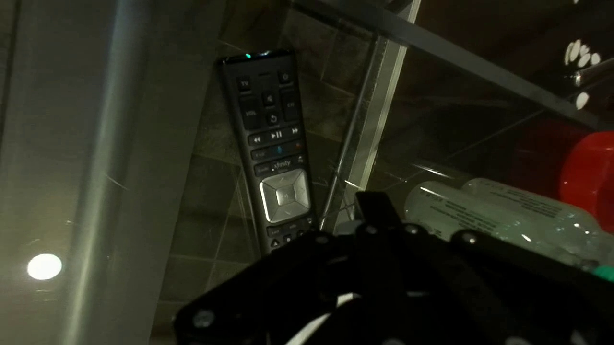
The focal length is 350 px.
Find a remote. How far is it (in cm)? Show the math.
Location: (276, 129)
Edges: (240, 156), (306, 145)
Apparent span = √((306 − 240)² + (156 − 145)²) = 67 px
True span ≈ 4.4 cm
Depth = focal length × true span ÷ apparent span = 350 × 4.4 ÷ 67 = 23.0 cm
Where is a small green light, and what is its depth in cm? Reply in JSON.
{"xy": [247, 55], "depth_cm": 21.2}
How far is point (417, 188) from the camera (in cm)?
32.1
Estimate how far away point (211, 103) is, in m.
0.239
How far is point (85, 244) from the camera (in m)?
0.231
